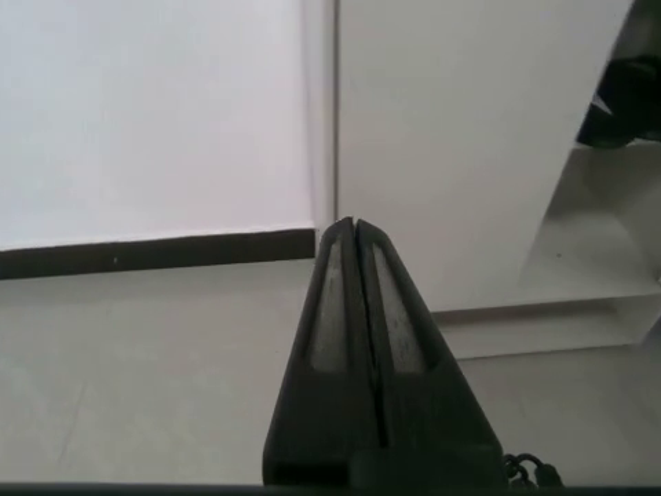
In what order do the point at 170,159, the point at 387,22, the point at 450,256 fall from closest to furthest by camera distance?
1. the point at 387,22
2. the point at 450,256
3. the point at 170,159

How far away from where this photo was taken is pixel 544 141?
50.3 cm

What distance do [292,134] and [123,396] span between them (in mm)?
520

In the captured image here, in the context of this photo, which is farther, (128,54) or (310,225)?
(310,225)

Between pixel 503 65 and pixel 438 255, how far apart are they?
9.70 inches

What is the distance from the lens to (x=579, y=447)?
0.69m

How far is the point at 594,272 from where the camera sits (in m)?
0.73

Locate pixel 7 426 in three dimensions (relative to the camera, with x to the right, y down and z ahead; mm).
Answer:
(-509, 281, 678)

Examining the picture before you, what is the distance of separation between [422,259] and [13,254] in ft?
2.54

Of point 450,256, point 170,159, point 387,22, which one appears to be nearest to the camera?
point 387,22

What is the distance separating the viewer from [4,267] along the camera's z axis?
85.9 centimetres

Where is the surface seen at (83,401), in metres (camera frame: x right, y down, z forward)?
(-0.405, 0.251, 0.711)

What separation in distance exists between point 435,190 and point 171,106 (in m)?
0.45

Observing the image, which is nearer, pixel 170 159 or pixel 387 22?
pixel 387 22

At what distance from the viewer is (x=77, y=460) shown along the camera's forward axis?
2.122 ft

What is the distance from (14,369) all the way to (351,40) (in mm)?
770

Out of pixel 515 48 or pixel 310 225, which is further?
pixel 310 225

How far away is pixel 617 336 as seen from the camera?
80.8 cm

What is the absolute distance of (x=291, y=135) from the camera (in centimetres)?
77.0

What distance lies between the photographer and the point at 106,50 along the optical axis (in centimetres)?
65.8

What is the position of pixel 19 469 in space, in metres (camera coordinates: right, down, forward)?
(-0.458, 0.326, 0.634)

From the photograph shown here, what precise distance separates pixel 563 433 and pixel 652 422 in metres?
0.15

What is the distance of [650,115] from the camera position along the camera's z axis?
608 millimetres
